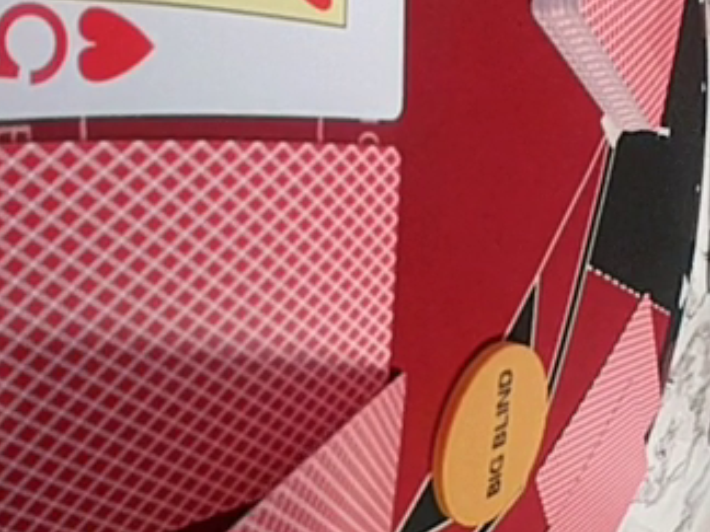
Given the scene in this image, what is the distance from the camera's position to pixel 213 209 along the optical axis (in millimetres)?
114

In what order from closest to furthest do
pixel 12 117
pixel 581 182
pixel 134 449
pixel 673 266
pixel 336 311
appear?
1. pixel 12 117
2. pixel 134 449
3. pixel 336 311
4. pixel 581 182
5. pixel 673 266

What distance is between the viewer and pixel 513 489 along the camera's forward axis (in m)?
0.193

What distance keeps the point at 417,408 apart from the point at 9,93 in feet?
0.354

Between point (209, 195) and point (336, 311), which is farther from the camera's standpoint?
point (336, 311)

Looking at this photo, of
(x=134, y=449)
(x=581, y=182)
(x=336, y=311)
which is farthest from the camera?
(x=581, y=182)

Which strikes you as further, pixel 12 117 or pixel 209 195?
pixel 209 195

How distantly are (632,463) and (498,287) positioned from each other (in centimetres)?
14.1

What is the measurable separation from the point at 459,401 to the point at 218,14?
0.333 ft

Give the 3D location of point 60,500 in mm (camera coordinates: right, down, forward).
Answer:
(-44, 34, 99)

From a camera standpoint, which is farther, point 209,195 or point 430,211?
point 430,211

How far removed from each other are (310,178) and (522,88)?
7.3 cm

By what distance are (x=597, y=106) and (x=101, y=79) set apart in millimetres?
152

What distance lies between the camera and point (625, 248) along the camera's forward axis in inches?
9.19

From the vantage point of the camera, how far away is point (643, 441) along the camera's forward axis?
0.279 m

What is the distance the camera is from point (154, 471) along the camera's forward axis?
0.364 ft

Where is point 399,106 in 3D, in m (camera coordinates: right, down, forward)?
(0.009, -0.031, 0.143)

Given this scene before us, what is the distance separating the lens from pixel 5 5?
84mm

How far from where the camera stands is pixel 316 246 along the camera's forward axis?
13.1cm

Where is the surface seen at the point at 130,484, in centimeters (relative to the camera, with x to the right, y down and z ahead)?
(-3.5, 3.4, 10.8)

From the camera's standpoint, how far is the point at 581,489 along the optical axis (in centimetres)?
23.9

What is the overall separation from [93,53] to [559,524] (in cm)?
20.5

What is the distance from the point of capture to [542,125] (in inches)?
7.20
